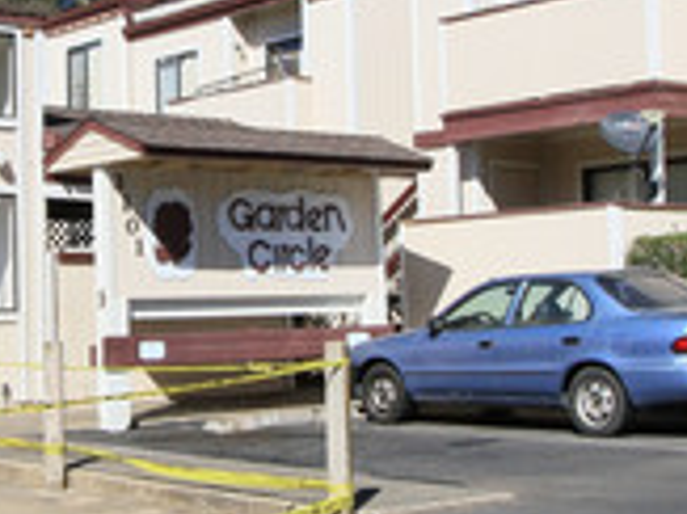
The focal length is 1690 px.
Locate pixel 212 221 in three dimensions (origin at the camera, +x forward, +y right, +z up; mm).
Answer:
(17420, -1355, 369)

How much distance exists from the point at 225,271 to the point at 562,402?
12.8ft

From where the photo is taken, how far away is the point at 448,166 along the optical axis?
24.1 meters

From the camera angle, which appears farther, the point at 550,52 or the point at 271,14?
the point at 271,14

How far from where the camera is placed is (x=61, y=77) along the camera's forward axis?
3235cm

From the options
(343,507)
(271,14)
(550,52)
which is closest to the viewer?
(343,507)

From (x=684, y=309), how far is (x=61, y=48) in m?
19.6

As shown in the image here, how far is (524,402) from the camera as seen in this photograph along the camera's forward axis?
15786mm

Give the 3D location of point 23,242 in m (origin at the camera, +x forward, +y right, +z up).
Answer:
(18.51, -3.55, 0.15)

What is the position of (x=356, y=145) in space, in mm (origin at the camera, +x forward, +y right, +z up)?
(18738, 116, 1233)

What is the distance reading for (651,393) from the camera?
48.4ft

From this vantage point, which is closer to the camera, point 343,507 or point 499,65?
point 343,507

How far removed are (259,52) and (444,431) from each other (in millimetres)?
13825

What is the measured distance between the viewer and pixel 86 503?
1205 centimetres

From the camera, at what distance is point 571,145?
24481mm

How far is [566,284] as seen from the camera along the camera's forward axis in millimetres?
15565

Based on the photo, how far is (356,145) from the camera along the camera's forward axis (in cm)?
1874

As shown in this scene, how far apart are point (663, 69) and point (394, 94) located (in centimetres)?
523

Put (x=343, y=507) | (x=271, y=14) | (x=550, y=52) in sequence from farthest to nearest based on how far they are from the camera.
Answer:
1. (x=271, y=14)
2. (x=550, y=52)
3. (x=343, y=507)

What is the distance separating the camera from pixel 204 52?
28.9 m

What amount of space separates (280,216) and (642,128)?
16.9 ft

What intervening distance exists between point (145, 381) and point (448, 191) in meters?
8.14

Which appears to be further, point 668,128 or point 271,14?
point 271,14
